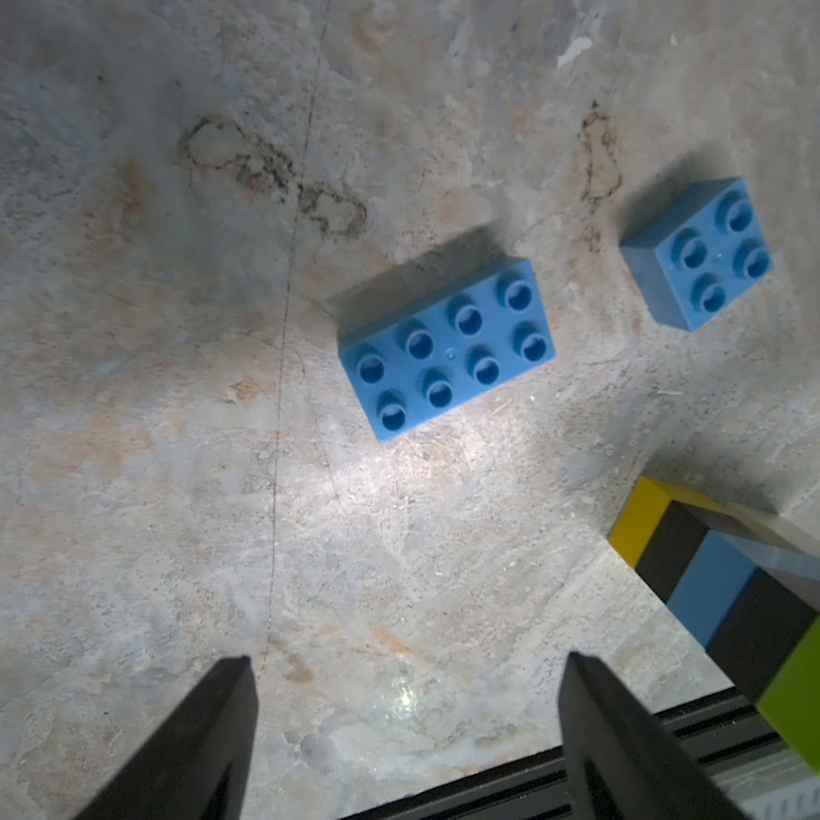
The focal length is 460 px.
> Please indicate whether the robot's gripper is to the left or right of the square blue brick at (698, 257) in the image.
left
> Up or down: which image direction moves the gripper toward the square blue brick at (698, 257)?
up
